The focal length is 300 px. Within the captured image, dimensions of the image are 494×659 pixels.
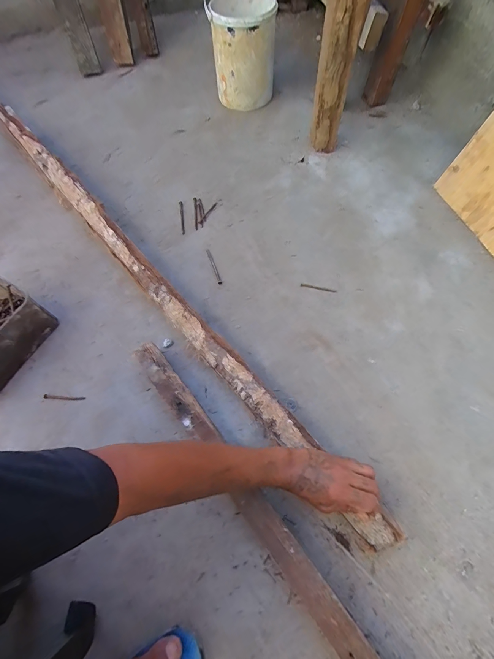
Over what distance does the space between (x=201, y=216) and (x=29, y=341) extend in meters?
0.447

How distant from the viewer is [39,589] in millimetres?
417

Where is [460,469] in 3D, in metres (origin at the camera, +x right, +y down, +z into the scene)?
(0.340, 0.223, 0.477)

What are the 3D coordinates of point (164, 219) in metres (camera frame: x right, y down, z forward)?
(-0.197, -0.264, 0.718)

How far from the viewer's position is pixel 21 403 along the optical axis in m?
0.541

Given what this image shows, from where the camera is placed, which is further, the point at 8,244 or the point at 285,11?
the point at 285,11

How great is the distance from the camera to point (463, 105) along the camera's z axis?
0.806m

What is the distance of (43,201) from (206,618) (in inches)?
37.44

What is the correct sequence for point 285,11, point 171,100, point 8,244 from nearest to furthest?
point 8,244, point 171,100, point 285,11

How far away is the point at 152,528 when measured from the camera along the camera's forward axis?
450mm

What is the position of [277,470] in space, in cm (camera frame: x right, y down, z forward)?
(4.1, 18.5, 39.3)

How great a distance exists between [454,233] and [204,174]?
2.026 ft

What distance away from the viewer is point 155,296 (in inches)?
22.75

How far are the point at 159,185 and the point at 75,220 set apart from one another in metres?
0.223

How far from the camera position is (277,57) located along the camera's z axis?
1.370 meters

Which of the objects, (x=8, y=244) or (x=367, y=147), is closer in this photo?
(x=8, y=244)

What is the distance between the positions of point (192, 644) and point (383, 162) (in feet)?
3.408

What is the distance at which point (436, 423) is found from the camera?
49.9cm

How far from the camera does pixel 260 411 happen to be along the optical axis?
0.488 meters

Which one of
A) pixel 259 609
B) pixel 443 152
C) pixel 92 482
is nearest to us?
pixel 92 482

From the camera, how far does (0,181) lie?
0.771 m

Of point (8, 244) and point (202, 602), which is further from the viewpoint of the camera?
point (8, 244)

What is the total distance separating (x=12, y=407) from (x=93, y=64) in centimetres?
147.6
